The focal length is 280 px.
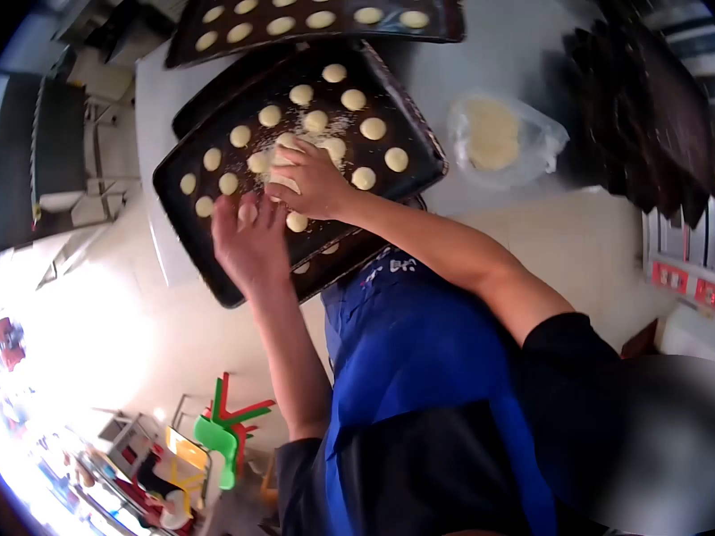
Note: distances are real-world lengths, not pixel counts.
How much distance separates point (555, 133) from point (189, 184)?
86.5 cm

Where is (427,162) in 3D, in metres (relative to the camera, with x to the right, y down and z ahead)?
(0.148, -0.224, 0.544)

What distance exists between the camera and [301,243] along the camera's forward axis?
0.597m

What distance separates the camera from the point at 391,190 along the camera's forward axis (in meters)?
0.569

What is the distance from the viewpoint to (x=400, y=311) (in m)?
0.372

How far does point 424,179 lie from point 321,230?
24.9 cm

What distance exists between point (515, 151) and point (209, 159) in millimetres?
735

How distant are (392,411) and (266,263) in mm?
229

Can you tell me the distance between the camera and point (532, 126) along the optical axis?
50.9cm

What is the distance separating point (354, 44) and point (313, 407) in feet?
2.312

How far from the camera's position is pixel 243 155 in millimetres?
549

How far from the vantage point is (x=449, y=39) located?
34.2cm

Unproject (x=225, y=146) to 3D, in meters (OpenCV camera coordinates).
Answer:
(-0.310, -0.280, 0.542)

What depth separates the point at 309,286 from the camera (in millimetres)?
672

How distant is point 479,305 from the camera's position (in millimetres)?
352

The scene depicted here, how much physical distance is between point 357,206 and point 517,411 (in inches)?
13.27

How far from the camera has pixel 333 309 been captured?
59.6cm

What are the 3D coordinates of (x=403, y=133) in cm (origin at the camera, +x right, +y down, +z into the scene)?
(9.7, -28.8, 53.6)
